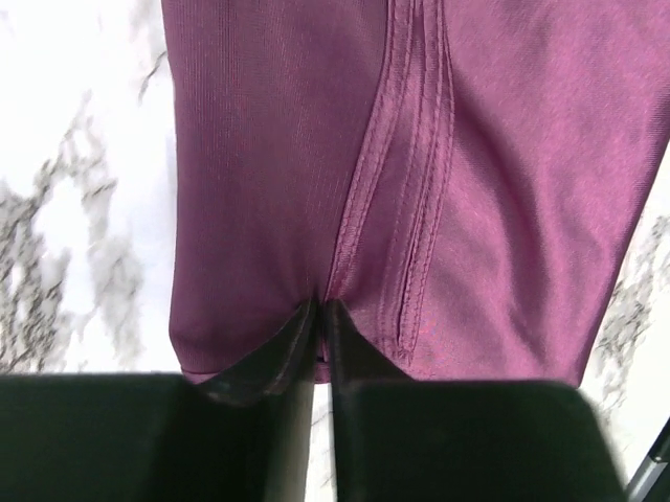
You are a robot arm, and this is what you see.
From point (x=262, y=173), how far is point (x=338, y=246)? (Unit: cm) 3.8
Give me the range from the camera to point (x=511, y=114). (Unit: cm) 14.1
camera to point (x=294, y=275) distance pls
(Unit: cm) 15.4
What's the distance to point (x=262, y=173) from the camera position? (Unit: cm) 13.9
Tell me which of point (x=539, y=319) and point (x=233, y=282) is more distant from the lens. point (x=539, y=319)
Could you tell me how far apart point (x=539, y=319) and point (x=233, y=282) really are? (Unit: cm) 12.8
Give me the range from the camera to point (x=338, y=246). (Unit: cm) 15.1
